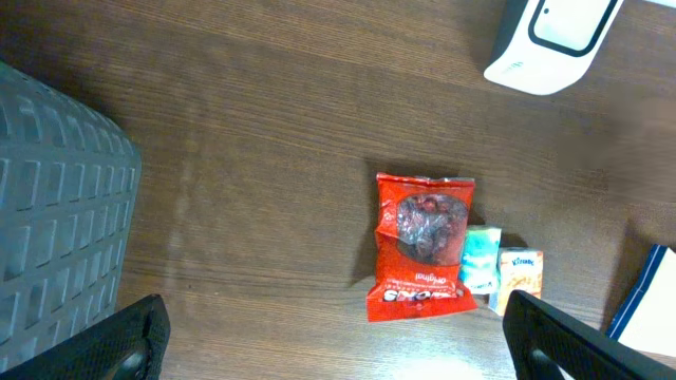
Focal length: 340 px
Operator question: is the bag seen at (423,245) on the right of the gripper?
Yes
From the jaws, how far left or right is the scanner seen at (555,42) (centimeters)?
Right: 21.3 cm
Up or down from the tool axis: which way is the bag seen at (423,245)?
Down
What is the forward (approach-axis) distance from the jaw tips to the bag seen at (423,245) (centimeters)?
About 23.6 cm
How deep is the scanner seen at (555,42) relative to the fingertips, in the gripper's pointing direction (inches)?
About 11.7 in
